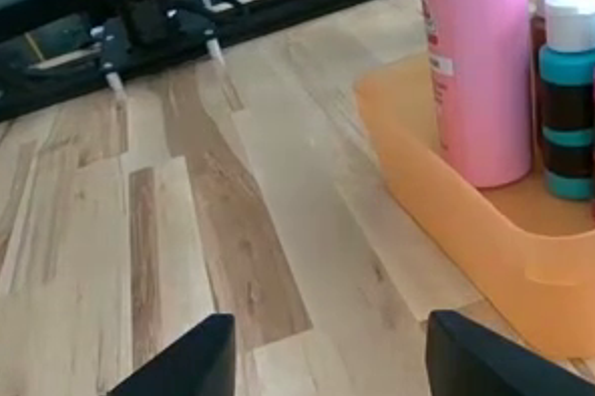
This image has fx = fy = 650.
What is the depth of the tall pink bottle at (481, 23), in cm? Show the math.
Actual size: about 4.8 cm
Edges: (427, 27), (529, 20)
Size in the image = sqrt((529 - 427)^2 + (27 - 20)^2) = 102 px
Distance from the camera = focal length * actual size / size in the image = 650 * 4.8 / 102 = 30.6 cm
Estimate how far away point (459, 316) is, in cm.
10.2
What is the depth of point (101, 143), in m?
0.554
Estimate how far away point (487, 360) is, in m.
0.083
